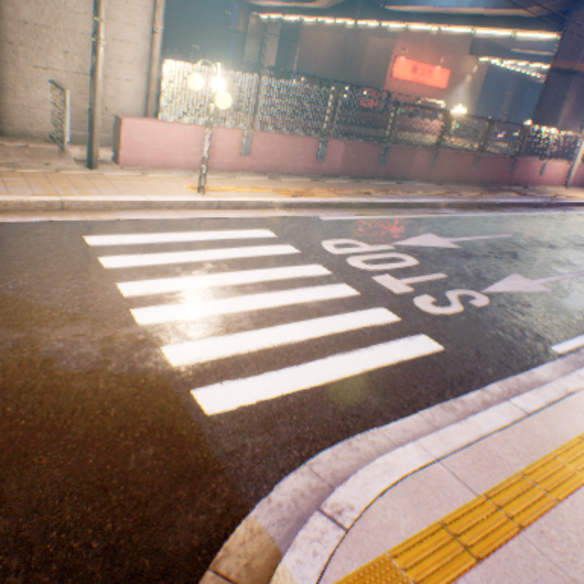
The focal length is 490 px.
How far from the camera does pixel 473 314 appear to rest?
23.4 feet

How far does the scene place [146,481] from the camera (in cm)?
346

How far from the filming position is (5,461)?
11.1 ft

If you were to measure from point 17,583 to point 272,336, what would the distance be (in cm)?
321

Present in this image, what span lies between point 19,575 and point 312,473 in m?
1.93

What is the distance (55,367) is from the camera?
4322mm

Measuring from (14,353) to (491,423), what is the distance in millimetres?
4292

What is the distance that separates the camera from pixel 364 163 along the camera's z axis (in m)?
13.7

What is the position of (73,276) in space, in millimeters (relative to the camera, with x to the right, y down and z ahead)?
(-2628, -211, 5863)

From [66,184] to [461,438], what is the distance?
7.39m

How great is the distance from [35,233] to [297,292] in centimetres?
375

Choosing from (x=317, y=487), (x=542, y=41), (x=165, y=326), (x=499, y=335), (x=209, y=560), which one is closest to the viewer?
(x=209, y=560)

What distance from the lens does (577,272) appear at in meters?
10.1

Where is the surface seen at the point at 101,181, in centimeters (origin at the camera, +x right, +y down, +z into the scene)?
(-352, -206, 883)

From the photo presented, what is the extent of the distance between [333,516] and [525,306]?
585 cm

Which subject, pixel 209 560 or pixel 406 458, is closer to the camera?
pixel 209 560

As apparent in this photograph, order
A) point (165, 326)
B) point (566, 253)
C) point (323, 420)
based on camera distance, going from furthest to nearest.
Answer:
point (566, 253)
point (165, 326)
point (323, 420)

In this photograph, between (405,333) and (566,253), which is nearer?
(405,333)

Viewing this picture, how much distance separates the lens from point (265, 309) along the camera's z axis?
6029 mm

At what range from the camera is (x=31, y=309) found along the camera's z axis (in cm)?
505

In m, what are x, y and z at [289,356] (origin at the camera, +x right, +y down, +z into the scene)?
(-0.02, 0.66, 5.19)

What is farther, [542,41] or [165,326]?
[542,41]

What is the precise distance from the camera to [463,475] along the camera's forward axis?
12.4ft
